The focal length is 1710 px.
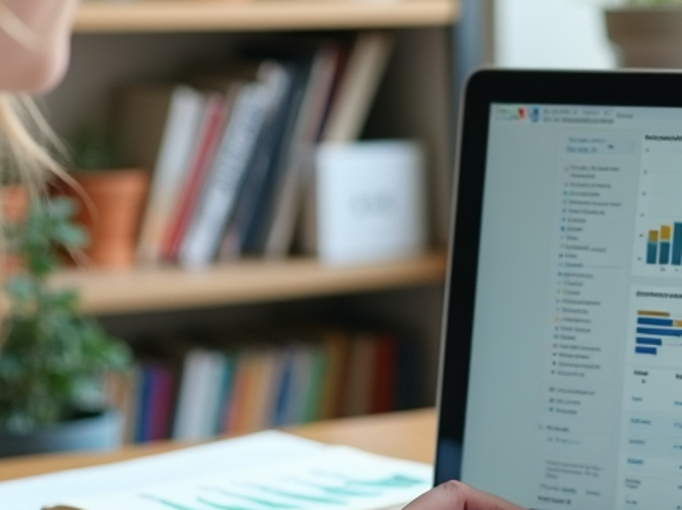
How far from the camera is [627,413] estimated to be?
104cm

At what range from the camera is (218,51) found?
104 inches

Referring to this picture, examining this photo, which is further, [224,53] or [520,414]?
[224,53]

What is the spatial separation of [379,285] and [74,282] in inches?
17.9

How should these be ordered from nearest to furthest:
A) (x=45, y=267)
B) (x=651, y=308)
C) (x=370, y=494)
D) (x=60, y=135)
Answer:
(x=651, y=308), (x=370, y=494), (x=45, y=267), (x=60, y=135)

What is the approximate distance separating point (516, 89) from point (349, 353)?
150 centimetres

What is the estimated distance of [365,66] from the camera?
2498 millimetres

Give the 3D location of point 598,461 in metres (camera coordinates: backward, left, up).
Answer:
(-1.06, -0.16, -0.13)

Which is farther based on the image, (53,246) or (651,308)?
(53,246)

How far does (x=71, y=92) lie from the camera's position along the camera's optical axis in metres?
2.57

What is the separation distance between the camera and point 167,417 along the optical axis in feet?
8.08

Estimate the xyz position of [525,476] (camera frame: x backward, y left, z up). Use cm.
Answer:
(-108, -12, -14)

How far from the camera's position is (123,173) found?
7.72 ft

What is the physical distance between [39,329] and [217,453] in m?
0.70

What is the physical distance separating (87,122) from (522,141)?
1.54 metres

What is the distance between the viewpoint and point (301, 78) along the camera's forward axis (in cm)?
245

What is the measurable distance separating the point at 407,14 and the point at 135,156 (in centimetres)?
44

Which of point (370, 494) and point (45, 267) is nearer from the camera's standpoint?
point (370, 494)

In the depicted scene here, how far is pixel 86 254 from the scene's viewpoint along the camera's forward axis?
2.38m

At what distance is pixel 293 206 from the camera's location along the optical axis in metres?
2.50

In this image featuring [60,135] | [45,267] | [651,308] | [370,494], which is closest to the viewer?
[651,308]

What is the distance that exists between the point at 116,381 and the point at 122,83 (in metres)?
0.49

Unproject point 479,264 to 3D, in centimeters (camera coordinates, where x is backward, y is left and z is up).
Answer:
(-112, -9, -1)
